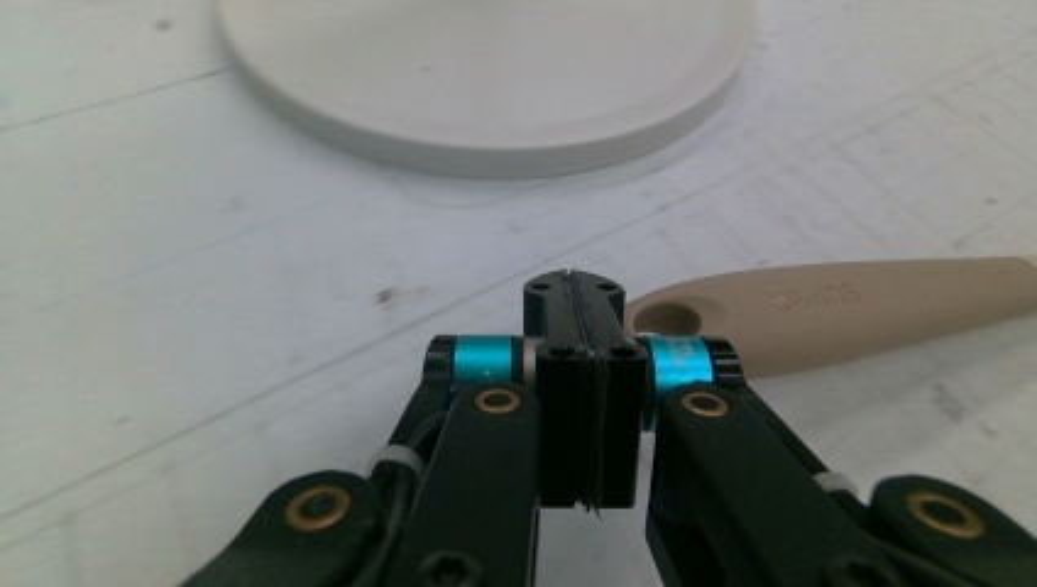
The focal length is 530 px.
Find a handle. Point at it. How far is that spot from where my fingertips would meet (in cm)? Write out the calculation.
Where the fingertips would meet: pixel (563, 328), depth: about 11.4 cm
Handle: pixel (808, 316), depth: about 10.7 cm
Forward = object depth - fingertip depth = 10.7 - 11.4 = -0.7 cm
Right of the fingertips: about 4.9 cm
Down from the fingertips: about -0.3 cm
Distance = sqrt(forward^2 + right^2 + down^2) = sqrt((-0.7)^2 + 4.9^2 + (-0.3)^2) = 5.0 cm
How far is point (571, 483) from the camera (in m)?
0.081
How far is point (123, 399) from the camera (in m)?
0.124
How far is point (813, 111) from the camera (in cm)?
19.4
